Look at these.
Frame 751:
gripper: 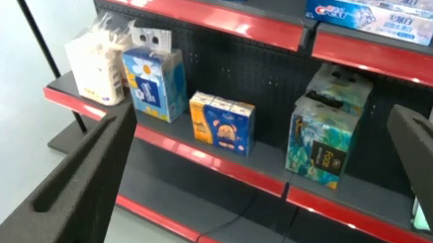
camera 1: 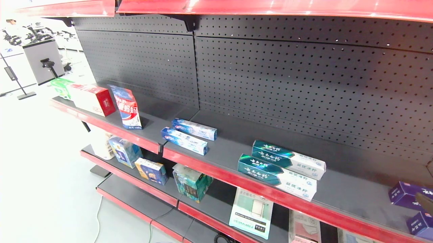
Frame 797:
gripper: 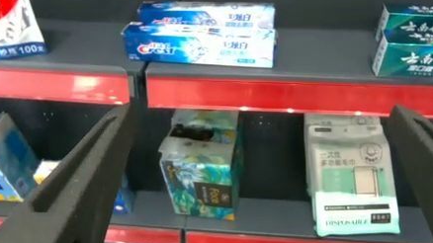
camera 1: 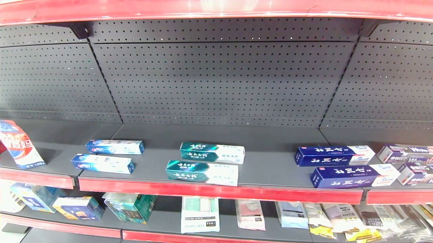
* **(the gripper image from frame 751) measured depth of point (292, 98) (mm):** 885
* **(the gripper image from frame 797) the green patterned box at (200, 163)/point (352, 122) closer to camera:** green patterned box at (200, 163)
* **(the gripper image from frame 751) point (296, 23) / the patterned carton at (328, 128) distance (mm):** 235
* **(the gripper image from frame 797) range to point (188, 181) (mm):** 611
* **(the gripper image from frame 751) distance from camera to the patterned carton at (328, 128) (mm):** 640
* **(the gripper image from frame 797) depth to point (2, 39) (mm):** 440
